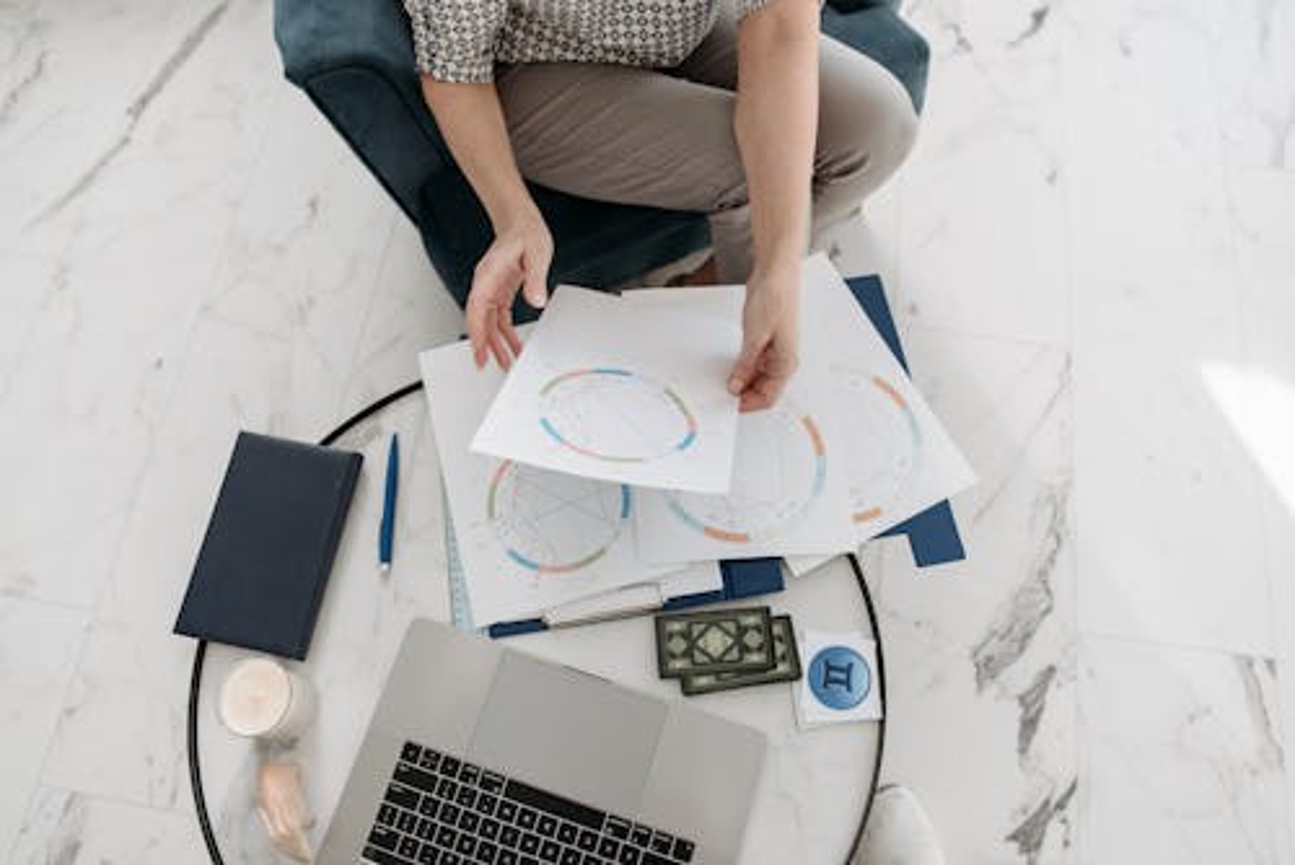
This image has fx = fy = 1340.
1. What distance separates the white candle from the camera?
126 cm.
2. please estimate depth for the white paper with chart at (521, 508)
137 cm.
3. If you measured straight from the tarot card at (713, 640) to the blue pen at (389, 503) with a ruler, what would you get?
36 cm.
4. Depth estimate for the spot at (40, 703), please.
182 cm.
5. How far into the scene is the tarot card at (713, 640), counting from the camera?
130 cm.
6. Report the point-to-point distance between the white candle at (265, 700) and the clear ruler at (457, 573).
22 cm.
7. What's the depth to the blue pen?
136 cm.
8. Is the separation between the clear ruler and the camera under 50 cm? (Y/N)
N.
